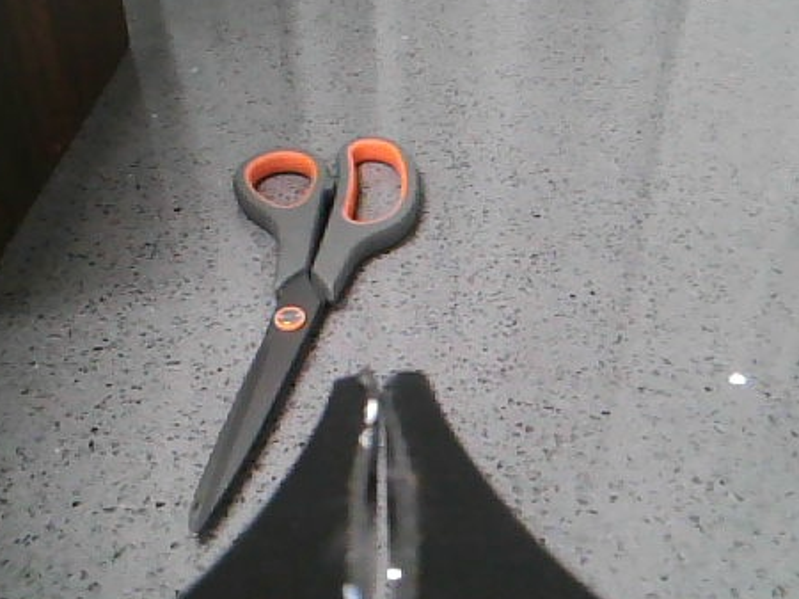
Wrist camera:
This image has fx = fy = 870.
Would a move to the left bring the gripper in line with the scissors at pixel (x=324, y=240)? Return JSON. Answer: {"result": true}
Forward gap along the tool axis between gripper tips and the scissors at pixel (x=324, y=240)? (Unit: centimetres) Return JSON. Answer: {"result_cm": 20.2}
